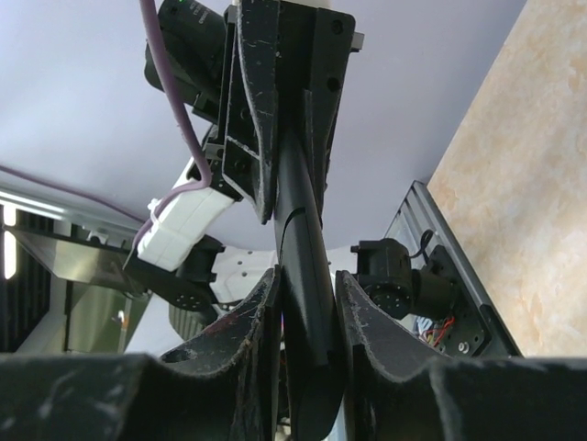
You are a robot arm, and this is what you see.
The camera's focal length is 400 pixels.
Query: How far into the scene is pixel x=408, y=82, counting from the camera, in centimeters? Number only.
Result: 69.0
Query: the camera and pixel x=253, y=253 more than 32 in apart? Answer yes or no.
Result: No
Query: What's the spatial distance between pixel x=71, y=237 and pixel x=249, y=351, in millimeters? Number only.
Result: 846
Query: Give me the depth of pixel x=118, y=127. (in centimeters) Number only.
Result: 74.7
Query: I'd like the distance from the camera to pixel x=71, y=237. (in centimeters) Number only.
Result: 80.7
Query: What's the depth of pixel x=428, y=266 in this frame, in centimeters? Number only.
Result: 59.8
